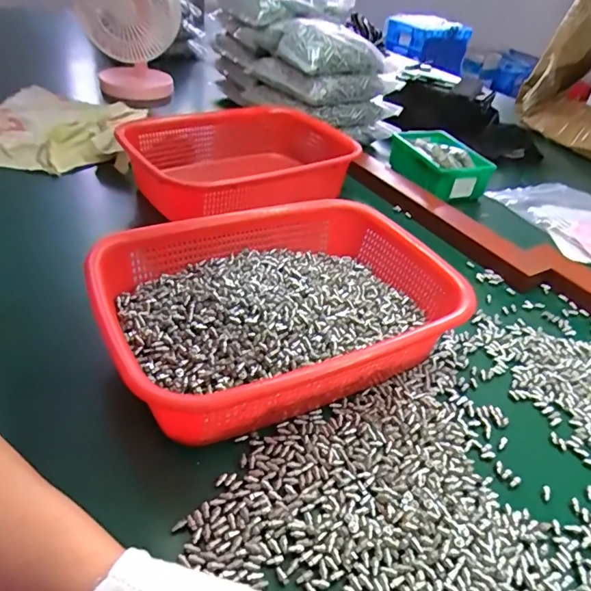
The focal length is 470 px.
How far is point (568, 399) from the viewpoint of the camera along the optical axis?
15.87 inches

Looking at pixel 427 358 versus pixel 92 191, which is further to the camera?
pixel 92 191

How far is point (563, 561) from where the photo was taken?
293mm

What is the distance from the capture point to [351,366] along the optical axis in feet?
1.047

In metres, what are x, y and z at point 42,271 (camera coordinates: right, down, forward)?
(-0.455, -0.042, 0.850)

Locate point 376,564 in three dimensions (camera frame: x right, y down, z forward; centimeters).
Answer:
(4.8, 15.9, 27.9)

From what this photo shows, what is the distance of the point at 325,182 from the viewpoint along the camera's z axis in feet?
2.009

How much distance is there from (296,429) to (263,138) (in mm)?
512

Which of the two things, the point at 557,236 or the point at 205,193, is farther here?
the point at 557,236

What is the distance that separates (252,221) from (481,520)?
12.25 inches

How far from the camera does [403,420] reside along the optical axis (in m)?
0.362

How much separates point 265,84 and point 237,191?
388mm

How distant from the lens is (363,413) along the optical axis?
36.4 cm

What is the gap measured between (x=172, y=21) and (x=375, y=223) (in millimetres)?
731

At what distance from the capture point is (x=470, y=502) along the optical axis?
31.7cm

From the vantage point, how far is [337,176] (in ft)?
2.036

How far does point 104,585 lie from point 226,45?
0.952 meters

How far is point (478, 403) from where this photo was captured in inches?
15.39

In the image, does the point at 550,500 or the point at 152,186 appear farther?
the point at 152,186

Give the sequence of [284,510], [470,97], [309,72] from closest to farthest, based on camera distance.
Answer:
1. [284,510]
2. [309,72]
3. [470,97]

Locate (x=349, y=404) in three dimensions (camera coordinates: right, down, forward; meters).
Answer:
(0.043, 0.086, 0.372)

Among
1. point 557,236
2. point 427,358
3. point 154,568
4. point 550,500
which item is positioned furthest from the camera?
point 557,236
